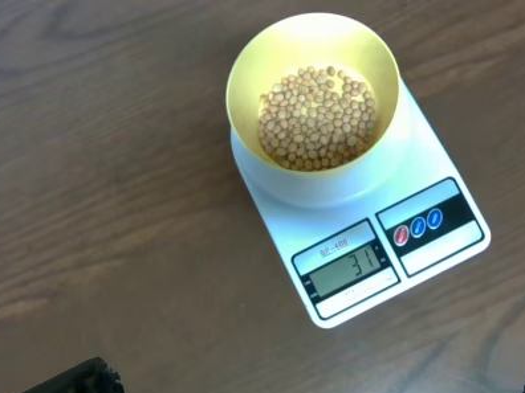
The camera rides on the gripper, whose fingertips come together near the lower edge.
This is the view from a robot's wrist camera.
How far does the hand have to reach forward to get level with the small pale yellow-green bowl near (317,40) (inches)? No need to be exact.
11 in

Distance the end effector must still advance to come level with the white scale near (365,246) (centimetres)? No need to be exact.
22 cm

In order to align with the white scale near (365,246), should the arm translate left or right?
right

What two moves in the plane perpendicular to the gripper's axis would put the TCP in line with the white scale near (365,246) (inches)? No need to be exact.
1 in to the right / 3 in down

